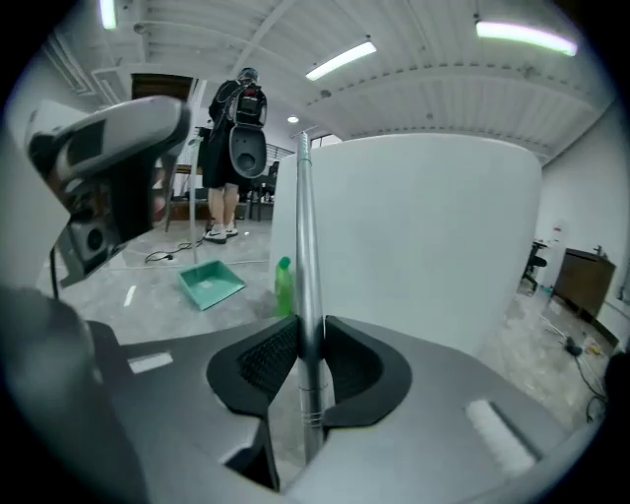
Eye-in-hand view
| the spot at pixel [373, 130] depth | 3.25 metres |
| the spot at pixel [324, 114] depth | 2.84 metres |
| the spot at pixel [363, 123] depth | 3.03 metres |
| the spot at pixel [396, 131] depth | 2.98 metres |
| the spot at pixel [333, 120] depth | 3.08 metres |
